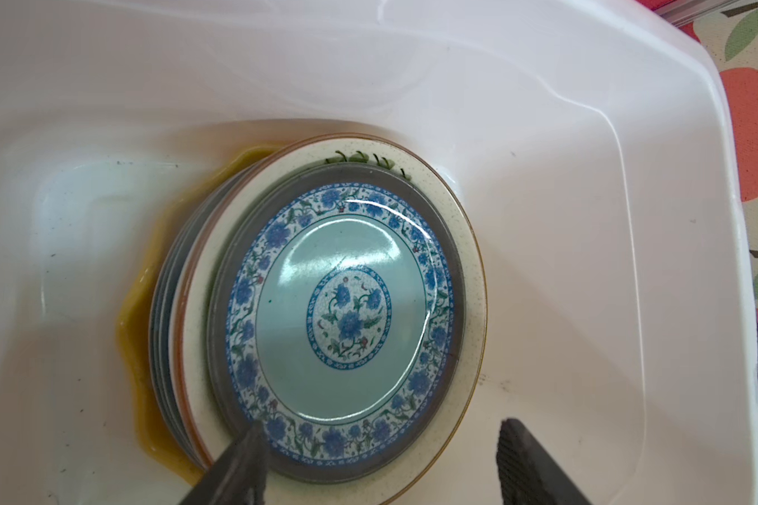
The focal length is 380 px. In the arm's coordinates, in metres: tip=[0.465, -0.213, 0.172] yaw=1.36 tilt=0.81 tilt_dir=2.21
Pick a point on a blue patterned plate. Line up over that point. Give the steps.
Blue patterned plate: at (339, 281)
Going straight down, the gripper lands at: (265, 358)
Gap right in the image ≈ 0.038 m
Gap up in the image ≈ 0.033 m
Image right, in the arm's axes = (cos(yaw), sin(yaw)) = (cos(1.36), sin(1.36)) = (0.209, 0.978)
Image up, in the arm's axes = (-sin(yaw), cos(yaw)) = (-0.978, 0.209)
Move = gap right * image right + gap up * image up = 0.038 * (0.209, 0.978) + 0.033 * (-0.978, 0.209) = (-0.024, 0.044) m
Goal = tip + move = (0.465, -0.213) + (-0.024, 0.044) = (0.441, -0.169) m
Length of the move = sqrt((-0.024)^2 + 0.044^2) = 0.050 m
Lined up already (within 0.02 m)? 0.050 >= 0.02, so no
